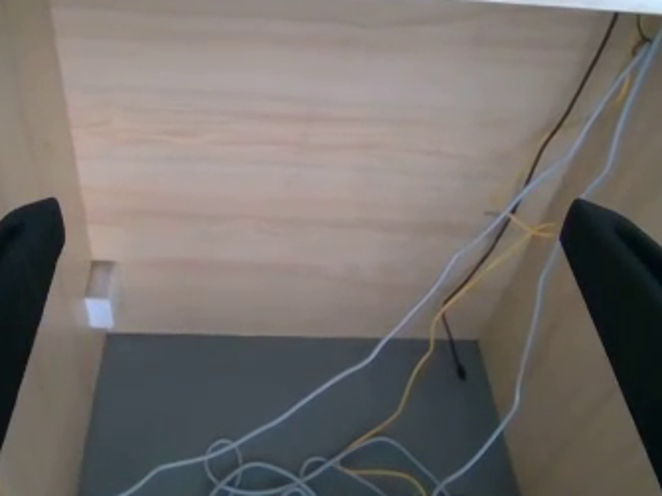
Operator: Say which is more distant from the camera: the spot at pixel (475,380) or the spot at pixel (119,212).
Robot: The spot at pixel (475,380)
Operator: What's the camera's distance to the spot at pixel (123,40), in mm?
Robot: 824 millimetres
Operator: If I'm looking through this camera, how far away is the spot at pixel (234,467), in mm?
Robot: 1126 millimetres
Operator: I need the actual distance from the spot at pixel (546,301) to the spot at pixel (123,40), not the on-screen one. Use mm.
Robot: 750 millimetres
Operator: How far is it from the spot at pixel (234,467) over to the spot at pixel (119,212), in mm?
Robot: 466 millimetres
